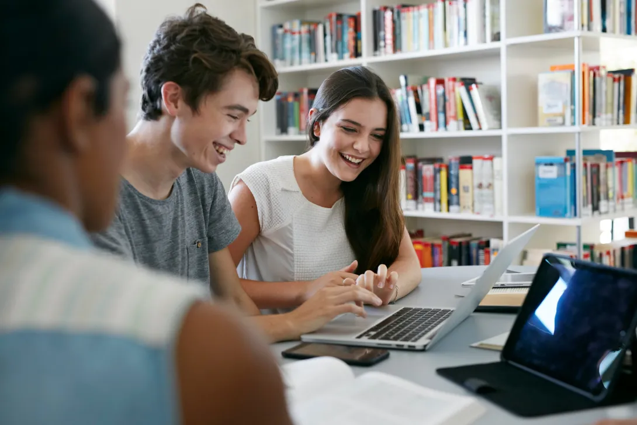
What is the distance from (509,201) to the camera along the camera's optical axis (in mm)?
3275

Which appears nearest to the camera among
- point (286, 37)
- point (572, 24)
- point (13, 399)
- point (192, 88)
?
point (13, 399)

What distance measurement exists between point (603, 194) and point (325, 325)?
2238mm

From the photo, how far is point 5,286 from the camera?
39 cm

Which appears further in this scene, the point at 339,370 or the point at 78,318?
the point at 339,370

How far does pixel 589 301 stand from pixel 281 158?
123 cm

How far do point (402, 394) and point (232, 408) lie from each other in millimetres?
578

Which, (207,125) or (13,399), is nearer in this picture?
(13,399)

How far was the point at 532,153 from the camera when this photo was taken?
3377mm

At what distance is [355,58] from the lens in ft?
12.7

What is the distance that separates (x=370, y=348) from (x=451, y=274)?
34.3 inches

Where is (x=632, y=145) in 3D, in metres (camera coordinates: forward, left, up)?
(3.53, -1.64, 0.35)

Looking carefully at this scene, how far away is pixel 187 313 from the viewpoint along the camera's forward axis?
41cm

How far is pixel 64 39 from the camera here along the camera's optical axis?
406 millimetres

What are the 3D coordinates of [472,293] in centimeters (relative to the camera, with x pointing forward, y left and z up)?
(129, -29, -15)

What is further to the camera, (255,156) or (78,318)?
(255,156)

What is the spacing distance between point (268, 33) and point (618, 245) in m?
2.45

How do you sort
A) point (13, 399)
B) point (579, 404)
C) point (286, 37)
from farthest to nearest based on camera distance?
point (286, 37)
point (579, 404)
point (13, 399)

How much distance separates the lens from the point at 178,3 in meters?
3.99

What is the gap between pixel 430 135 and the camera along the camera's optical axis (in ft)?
11.6

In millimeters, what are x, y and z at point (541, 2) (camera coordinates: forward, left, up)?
(3357, -1110, 1044)

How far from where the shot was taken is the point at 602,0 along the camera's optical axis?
3.12 metres

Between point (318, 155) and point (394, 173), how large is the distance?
24 centimetres
